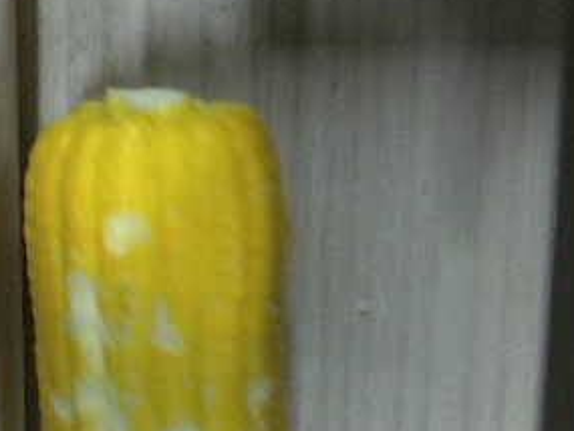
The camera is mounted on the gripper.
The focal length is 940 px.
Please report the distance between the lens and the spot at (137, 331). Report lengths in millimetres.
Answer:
178mm or so.
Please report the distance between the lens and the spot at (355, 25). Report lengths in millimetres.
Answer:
236mm or so.
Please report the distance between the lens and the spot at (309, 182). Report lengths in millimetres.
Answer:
243mm or so.
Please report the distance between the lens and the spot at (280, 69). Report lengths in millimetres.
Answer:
236mm or so.
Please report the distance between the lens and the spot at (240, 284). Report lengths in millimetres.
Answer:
183mm or so.
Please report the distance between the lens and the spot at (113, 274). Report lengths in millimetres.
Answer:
175mm or so.
